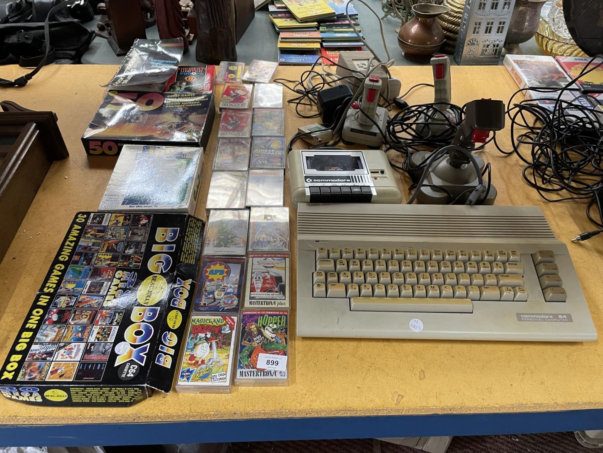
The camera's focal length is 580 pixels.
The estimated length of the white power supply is 141 millimetres.
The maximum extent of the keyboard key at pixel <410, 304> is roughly 174 millimetres.
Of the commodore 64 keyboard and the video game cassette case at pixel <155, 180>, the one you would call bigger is the commodore 64 keyboard.
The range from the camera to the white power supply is 1193 millimetres.
